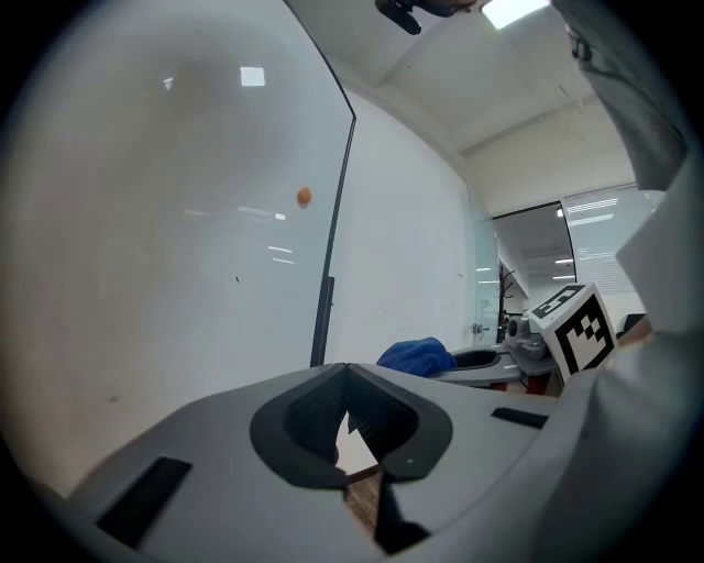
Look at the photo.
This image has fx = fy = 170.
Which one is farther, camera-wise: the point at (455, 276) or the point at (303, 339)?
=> The point at (455, 276)
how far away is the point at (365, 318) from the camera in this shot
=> ~71.7 cm
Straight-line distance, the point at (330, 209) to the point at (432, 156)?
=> ~145.9 cm
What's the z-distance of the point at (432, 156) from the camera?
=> ~117.0 cm
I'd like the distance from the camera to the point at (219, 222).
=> ~15.4 cm
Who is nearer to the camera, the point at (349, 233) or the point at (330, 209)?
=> The point at (330, 209)
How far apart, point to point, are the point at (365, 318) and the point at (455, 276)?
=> ~85.9 cm
